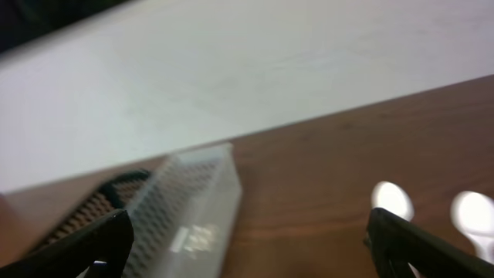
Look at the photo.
Looking down the gripper's axis, how far ahead of the tips is the white spoon at (472, 207) in inches? Digits only.
5.6
The white spoon at (472, 207), left or right of the fingertips, and how much in inches? Digits only. Count right as positive.
9.6
